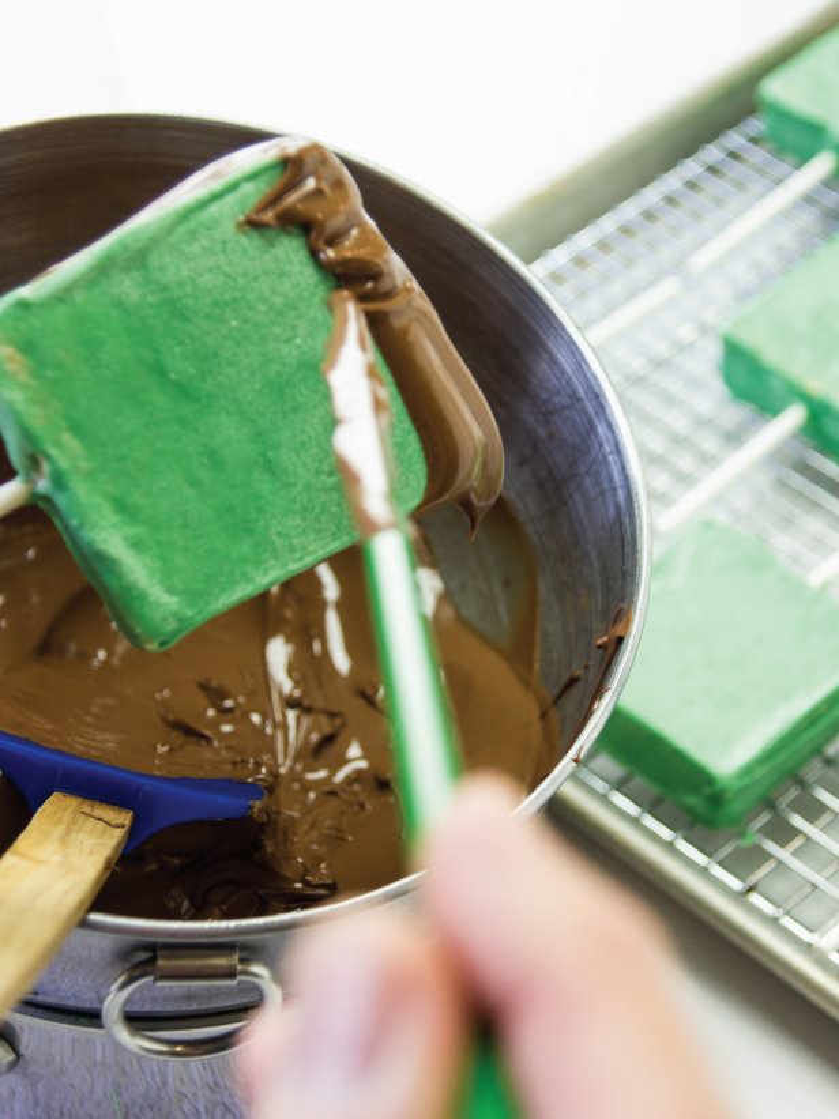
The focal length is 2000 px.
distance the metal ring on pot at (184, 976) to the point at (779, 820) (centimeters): 22.7
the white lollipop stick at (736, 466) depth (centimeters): 61.6
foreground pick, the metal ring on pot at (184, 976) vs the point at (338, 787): metal ring on pot at (184, 976)
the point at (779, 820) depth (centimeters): 57.2
